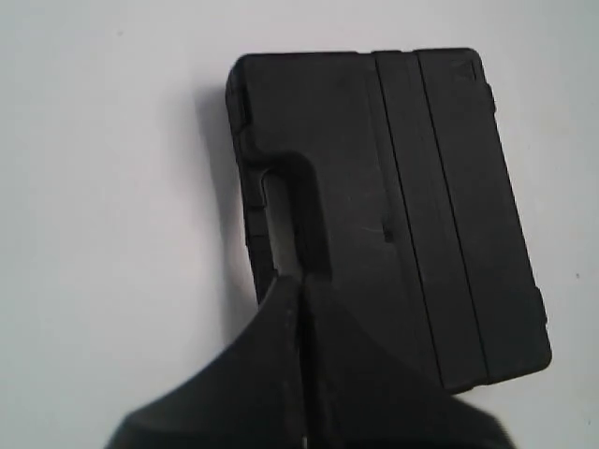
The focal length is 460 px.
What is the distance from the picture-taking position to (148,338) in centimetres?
33.8

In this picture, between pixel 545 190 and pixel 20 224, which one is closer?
pixel 20 224

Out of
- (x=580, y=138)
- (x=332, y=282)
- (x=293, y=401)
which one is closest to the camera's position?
(x=293, y=401)

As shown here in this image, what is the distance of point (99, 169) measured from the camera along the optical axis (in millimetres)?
351

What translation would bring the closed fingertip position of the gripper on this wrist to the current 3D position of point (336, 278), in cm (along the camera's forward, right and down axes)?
(20.2, 2.5, 2.0)

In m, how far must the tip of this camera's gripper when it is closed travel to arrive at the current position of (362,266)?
0.213

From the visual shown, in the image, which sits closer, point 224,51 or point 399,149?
point 399,149

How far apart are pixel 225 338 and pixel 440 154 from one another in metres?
0.219

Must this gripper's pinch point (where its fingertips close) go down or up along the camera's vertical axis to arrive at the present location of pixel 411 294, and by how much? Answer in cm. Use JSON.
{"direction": "down", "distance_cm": 3.3}

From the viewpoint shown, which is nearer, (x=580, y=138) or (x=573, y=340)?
(x=573, y=340)

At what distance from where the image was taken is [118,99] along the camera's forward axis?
0.366 m

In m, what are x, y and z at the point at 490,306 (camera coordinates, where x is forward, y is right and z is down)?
(0.347, 0.144, 0.077)

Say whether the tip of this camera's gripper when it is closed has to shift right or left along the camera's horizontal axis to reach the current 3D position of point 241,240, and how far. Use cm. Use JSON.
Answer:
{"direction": "left", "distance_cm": 4.6}

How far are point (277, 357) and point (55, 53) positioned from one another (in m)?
0.367

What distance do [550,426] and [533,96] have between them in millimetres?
313

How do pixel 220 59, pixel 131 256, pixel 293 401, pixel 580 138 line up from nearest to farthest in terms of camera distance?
1. pixel 293 401
2. pixel 131 256
3. pixel 220 59
4. pixel 580 138

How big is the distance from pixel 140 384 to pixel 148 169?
0.158 m

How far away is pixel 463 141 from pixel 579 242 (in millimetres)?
187

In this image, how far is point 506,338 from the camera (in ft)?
1.129

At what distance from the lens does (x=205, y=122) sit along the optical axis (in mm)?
380

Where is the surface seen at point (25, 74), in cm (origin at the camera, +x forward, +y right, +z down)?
(35.2, -20.6, -9.8)

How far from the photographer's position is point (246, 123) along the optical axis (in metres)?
0.334

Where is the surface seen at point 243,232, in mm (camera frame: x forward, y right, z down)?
(370, -44, 23)

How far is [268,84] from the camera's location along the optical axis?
34.0 cm

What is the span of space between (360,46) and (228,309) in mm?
267

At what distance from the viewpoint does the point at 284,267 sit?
372 mm

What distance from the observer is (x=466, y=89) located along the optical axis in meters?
0.382
